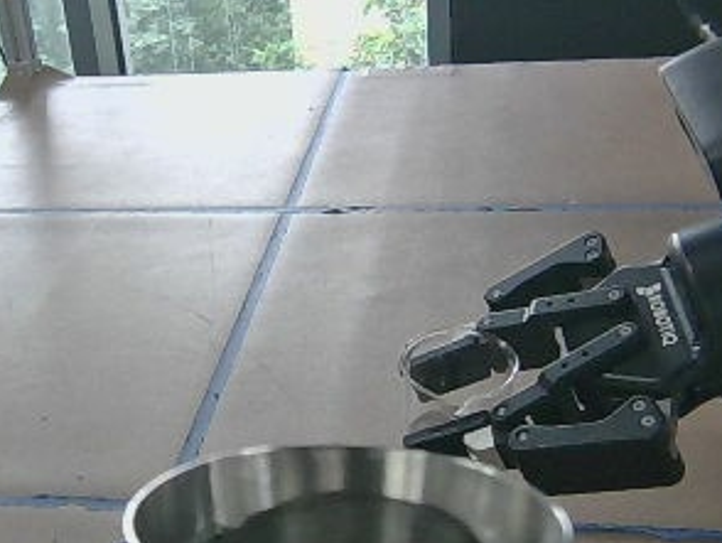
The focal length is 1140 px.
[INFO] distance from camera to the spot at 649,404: 18.2 inches.
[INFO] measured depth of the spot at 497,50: 71.5 inches.
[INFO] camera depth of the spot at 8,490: 24.8 inches.
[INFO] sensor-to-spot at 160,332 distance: 30.9 inches.
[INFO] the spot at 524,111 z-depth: 45.4 inches.
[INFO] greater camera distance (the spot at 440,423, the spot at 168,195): The spot at 168,195.
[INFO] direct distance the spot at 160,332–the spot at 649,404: 16.1 inches.
